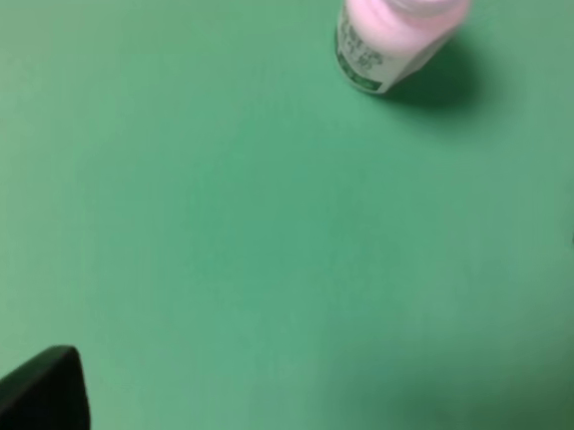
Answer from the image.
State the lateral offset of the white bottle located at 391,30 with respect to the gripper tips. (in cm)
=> 3.1 cm right
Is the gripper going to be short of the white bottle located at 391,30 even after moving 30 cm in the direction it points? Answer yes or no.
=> No
